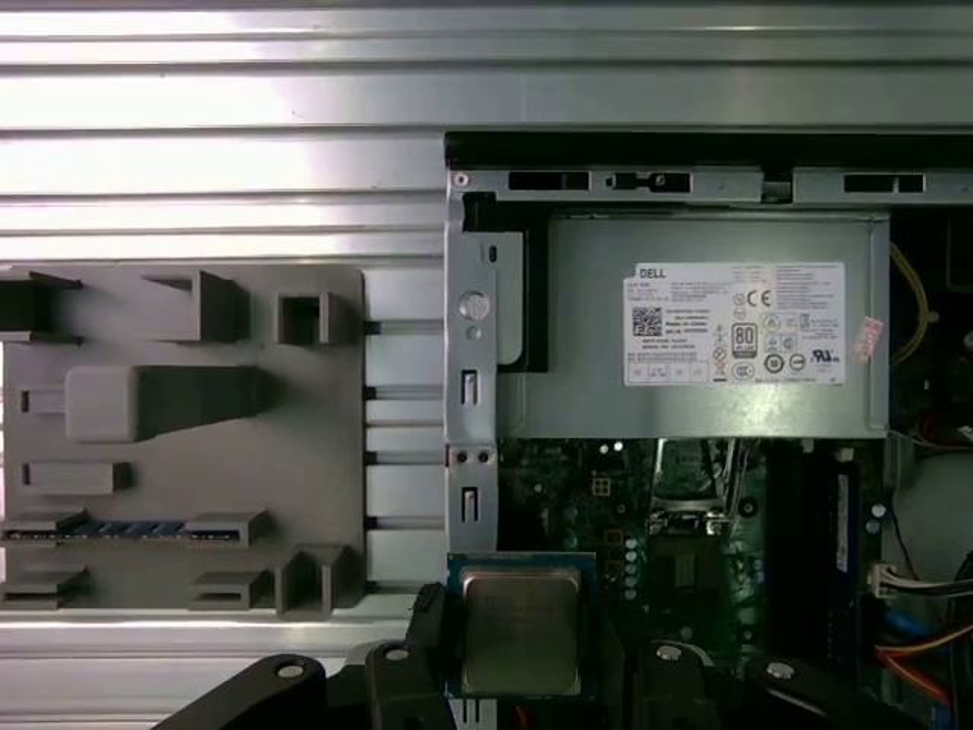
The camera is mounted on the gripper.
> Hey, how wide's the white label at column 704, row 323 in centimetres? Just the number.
4.2
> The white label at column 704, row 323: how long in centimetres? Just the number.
7.7
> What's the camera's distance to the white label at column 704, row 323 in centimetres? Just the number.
20.8
